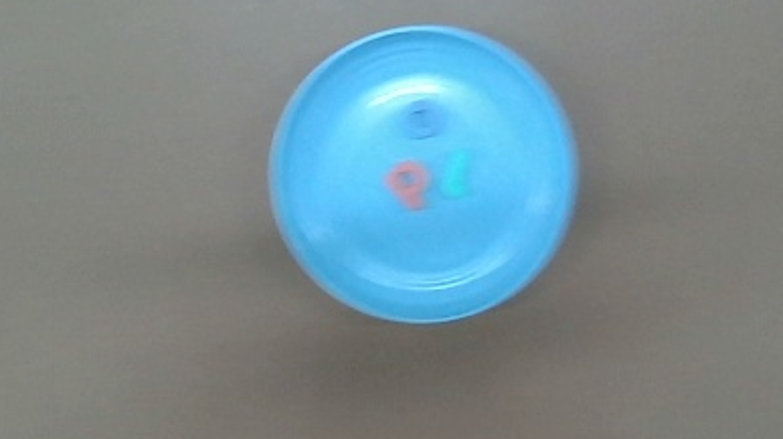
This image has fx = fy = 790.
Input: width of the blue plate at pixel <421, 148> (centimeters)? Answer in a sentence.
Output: To fit around the blue plate at pixel <421, 148>, the fingers should spread 20 centimeters.
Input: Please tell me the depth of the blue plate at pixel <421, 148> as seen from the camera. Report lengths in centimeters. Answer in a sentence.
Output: The distance from the camera to the blue plate at pixel <421, 148> is 53 centimeters.
